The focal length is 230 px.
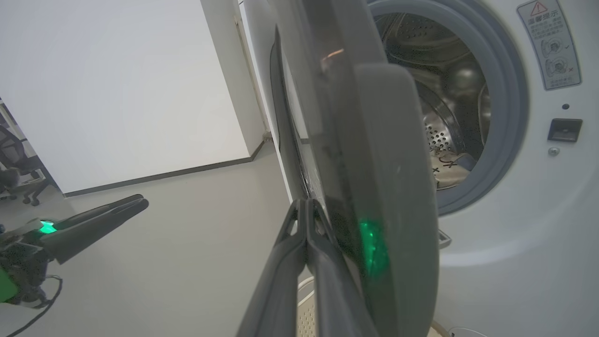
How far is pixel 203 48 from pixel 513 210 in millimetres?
1817

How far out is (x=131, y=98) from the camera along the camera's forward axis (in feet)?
5.59

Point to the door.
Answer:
[398,187]

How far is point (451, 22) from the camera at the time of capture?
236 millimetres

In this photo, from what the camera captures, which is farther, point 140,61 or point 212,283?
point 140,61

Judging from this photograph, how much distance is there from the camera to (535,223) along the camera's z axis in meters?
0.25

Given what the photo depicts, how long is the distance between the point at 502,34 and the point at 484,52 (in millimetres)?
19

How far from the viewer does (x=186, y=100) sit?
66.64 inches

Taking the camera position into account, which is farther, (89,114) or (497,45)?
(89,114)

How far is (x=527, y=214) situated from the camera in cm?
25.7

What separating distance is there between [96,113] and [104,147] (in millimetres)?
279

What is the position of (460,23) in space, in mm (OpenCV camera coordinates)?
(170, -169, 231)

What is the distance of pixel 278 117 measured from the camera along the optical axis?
47.4 cm

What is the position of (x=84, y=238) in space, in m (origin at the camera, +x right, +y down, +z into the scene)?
(-0.367, 0.093, 0.387)

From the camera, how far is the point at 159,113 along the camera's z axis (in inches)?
68.82

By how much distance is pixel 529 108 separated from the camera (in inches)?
8.64

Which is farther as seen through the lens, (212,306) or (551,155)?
(212,306)

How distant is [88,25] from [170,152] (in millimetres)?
975
